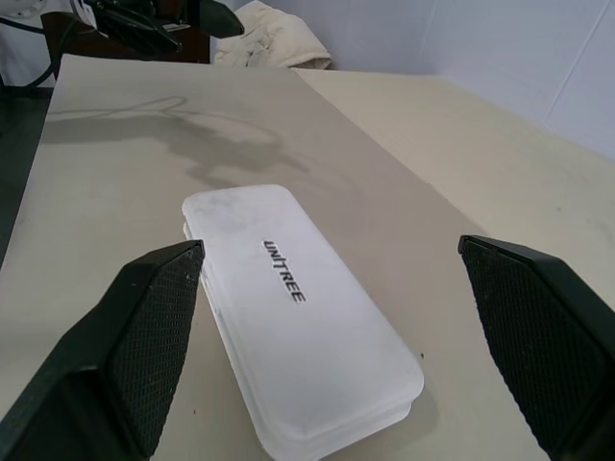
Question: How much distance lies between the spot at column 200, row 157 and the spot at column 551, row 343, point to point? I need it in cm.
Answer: Around 38.4 centimetres

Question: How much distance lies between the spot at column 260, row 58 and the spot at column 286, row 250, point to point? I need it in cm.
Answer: Around 104.4 centimetres

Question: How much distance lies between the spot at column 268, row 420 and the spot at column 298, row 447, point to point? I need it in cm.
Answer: Around 1.6 centimetres

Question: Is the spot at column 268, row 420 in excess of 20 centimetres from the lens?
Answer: Nope

